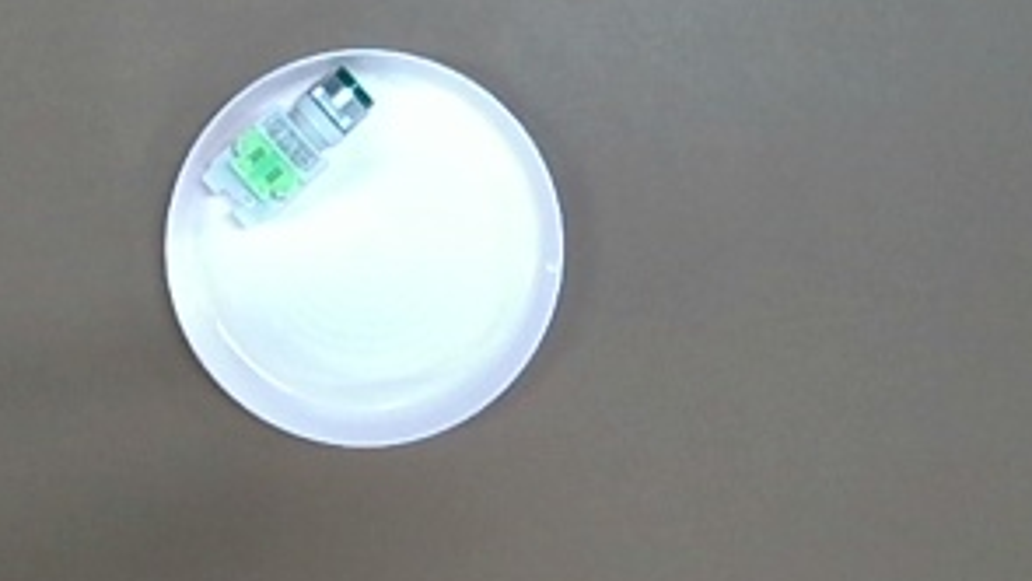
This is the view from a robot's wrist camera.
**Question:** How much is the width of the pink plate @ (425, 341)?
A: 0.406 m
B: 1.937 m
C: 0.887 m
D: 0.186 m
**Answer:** D

